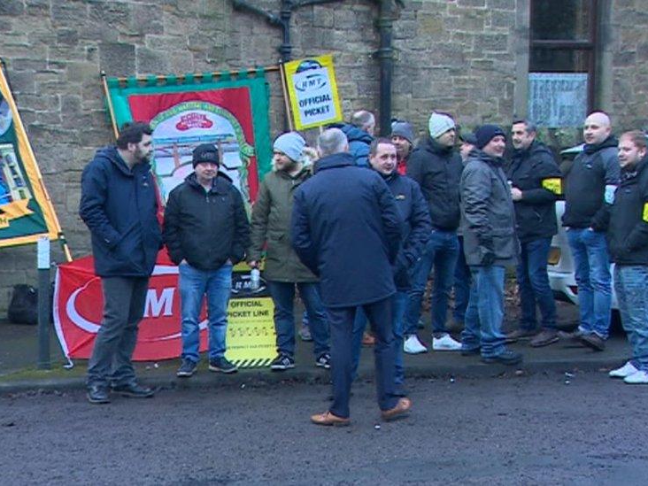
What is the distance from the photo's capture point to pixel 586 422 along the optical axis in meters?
6.45

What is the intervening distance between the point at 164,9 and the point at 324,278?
5554 mm

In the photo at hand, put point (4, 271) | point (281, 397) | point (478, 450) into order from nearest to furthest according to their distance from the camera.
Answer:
point (478, 450) → point (281, 397) → point (4, 271)

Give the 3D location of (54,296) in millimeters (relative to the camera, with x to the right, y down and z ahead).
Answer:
(-2226, 439, 7966)

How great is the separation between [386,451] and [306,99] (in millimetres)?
6257

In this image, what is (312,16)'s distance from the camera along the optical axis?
11.7 meters

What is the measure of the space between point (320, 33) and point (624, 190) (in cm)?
539

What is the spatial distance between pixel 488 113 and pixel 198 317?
6493 millimetres

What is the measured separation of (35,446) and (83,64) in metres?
5.40

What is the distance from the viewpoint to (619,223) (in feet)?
24.4

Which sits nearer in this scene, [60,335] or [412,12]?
[60,335]

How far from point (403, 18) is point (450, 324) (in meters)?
4.62

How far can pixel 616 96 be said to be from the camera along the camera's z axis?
13774 millimetres

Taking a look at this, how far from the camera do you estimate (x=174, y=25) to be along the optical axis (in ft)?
35.6

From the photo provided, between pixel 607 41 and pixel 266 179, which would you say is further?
pixel 607 41

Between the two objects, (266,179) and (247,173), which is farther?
(247,173)

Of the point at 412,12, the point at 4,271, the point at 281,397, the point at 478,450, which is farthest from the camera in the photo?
the point at 412,12

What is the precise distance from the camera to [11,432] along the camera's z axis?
6.39m

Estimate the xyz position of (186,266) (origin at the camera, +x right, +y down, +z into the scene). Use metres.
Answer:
(-1.07, 0.19, 7.51)

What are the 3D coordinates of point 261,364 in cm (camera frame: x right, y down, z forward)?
(-51, 98, 780)

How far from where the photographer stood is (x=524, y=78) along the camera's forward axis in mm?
13183

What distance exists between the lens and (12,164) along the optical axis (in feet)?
32.5

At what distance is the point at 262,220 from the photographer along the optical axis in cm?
781
